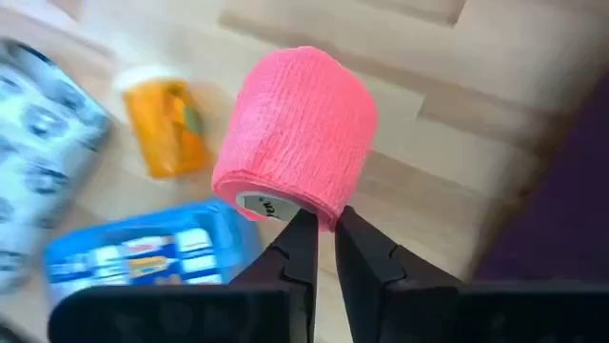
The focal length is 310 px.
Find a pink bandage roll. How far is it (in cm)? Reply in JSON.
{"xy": [303, 120], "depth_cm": 9.6}
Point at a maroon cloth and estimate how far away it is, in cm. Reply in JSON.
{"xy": [553, 244], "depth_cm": 15.2}
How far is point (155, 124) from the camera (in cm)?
20.4
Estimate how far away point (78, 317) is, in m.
0.034
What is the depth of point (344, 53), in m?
0.203
